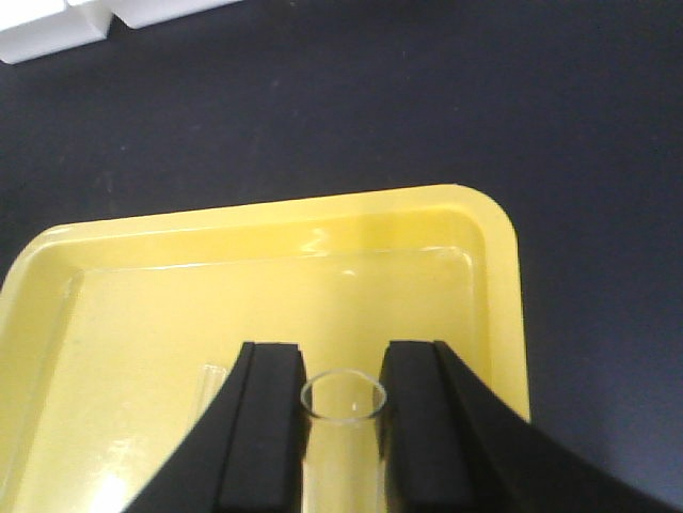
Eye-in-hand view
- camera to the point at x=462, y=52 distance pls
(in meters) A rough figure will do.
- Roughly 0.35 meters from the viewpoint.
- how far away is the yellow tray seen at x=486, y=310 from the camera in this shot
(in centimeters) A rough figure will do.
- 24 centimeters from the camera.
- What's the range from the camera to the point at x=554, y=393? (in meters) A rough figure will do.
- The point at x=554, y=393 sits about 0.24 meters away.
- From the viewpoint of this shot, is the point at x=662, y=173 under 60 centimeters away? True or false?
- true
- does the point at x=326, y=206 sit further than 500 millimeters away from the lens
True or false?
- false
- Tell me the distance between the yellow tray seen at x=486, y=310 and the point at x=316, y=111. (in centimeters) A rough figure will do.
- That's roughly 20 centimeters.
